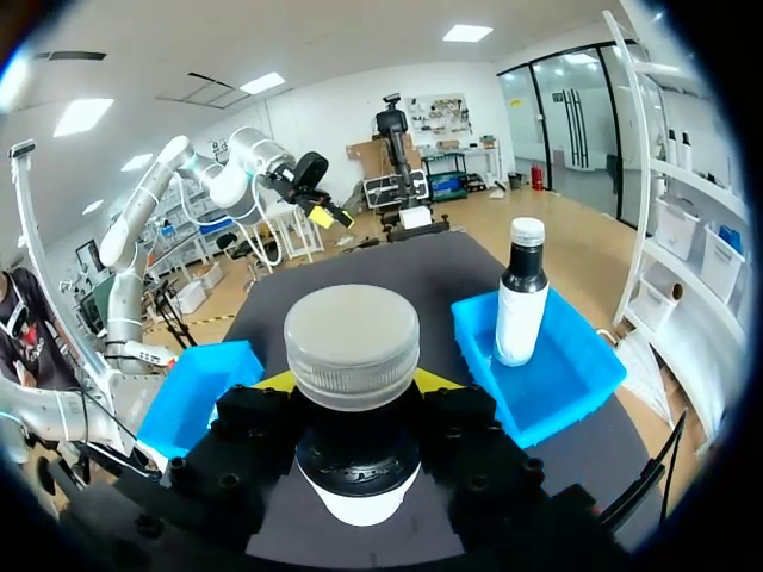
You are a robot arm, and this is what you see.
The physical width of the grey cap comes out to 42 mm.
